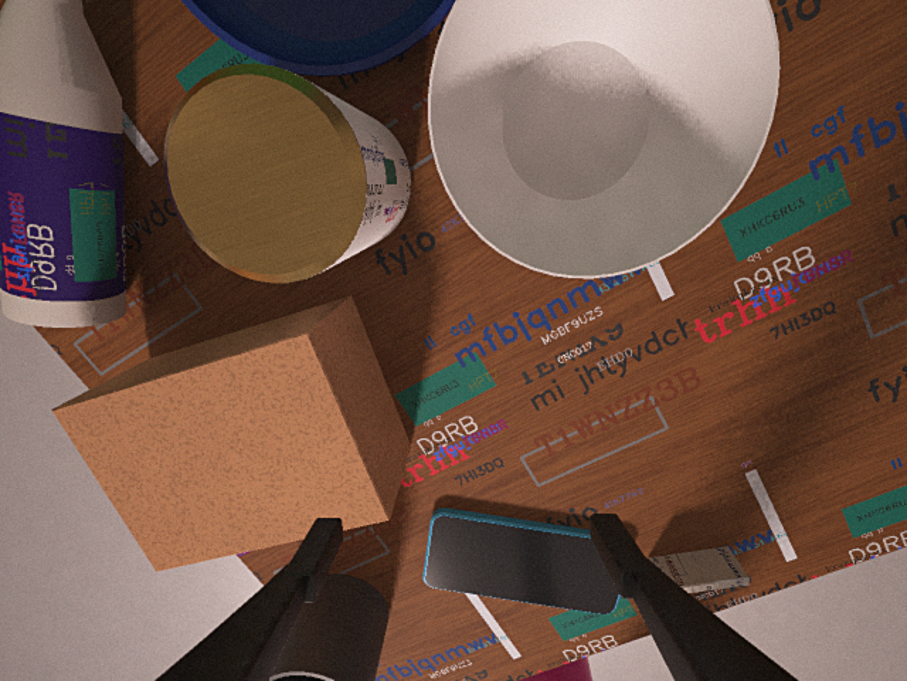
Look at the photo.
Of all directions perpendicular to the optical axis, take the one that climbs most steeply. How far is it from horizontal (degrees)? approx. 19°
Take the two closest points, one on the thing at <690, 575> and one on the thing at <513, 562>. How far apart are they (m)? approx. 0.014 m
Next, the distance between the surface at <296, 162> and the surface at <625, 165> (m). approx. 0.176 m
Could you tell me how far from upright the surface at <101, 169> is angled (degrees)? approx. 10°
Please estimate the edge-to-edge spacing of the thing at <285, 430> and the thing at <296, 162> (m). approx. 0.030 m
